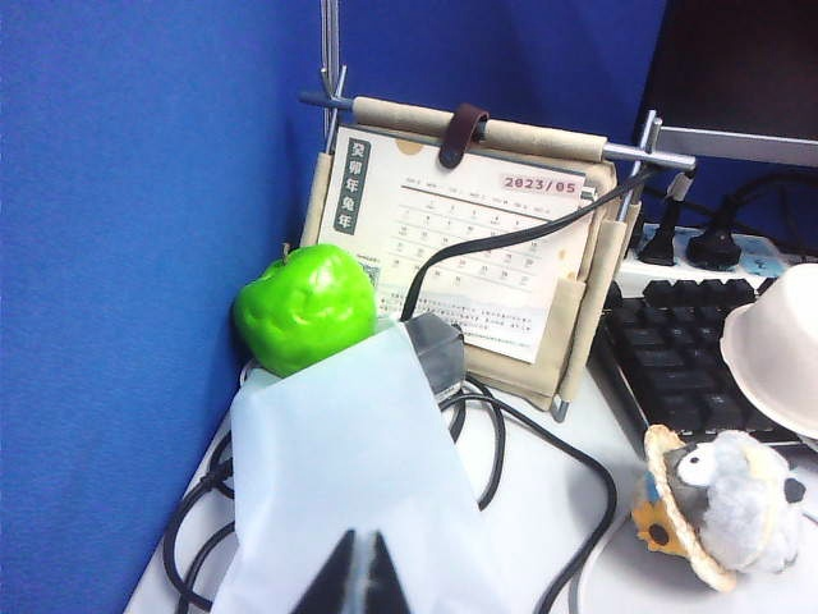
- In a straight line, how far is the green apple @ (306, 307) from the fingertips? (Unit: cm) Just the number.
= 22.5
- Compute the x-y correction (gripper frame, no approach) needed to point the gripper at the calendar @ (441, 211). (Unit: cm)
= right by 2.0; down by 4.1
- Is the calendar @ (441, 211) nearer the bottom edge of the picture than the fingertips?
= no
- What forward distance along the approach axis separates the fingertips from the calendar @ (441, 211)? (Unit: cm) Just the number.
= 27.7
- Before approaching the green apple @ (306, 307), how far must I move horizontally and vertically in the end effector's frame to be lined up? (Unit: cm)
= left by 5.4; down by 7.1
